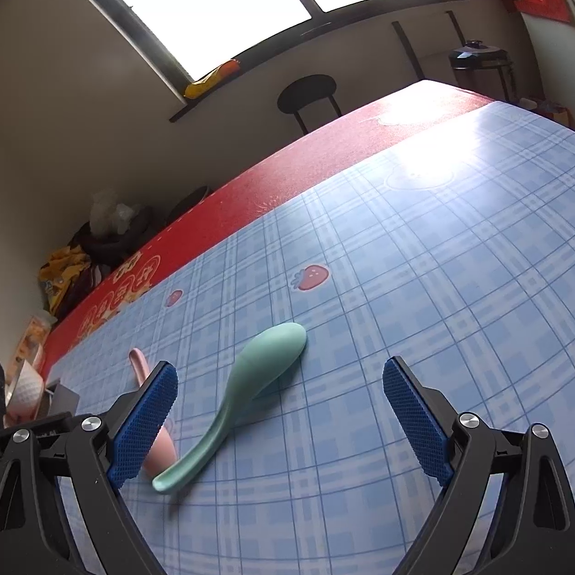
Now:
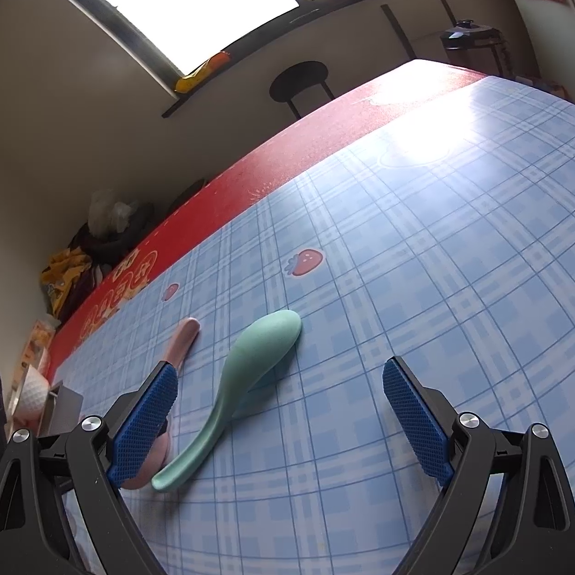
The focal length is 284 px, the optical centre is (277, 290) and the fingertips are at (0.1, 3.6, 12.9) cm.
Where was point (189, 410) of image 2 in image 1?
[191, 415]
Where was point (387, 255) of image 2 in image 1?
[390, 275]
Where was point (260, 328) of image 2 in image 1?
[265, 339]
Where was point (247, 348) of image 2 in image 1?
[252, 358]
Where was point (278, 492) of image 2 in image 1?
[279, 496]
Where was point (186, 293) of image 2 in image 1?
[190, 301]
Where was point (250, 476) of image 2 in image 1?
[252, 480]
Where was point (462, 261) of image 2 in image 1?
[460, 284]
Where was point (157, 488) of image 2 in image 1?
[158, 490]
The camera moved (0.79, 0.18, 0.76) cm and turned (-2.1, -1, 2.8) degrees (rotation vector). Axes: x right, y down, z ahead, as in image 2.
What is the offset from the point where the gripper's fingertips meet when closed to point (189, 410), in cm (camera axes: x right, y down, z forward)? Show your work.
Same point in image 1: (191, 415)
Lens distortion: too large to triangulate
Estimated depth ≈ 18.2 cm
Right of the camera ≈ -6.3 cm
Down from the camera ≈ 8.5 cm
From the fingertips = (right, down, depth) − fingertips = (-6.3, 8.5, 18.2) − (0.1, 3.6, 12.9) = (-6.4, 4.9, 5.3) cm
Between the fingers? no
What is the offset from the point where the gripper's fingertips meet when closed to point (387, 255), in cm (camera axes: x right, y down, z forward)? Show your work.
Same point in image 1: (390, 275)
Lens distortion: small
With the camera's turn undone = (390, 275) rotated by (2.1, 1, -2.8) degrees = (395, 259)
Disparity in x = 395 − 387 = 8 px, too small to triangulate
Estimated depth ≈ 15.9 cm
Right of the camera ≈ 6.6 cm
Down from the camera ≈ -2.1 cm
From the fingertips = (right, down, depth) − fingertips = (6.6, -2.1, 15.9) − (0.1, 3.6, 12.9) = (6.5, -5.7, 3.0) cm
Between the fingers? no
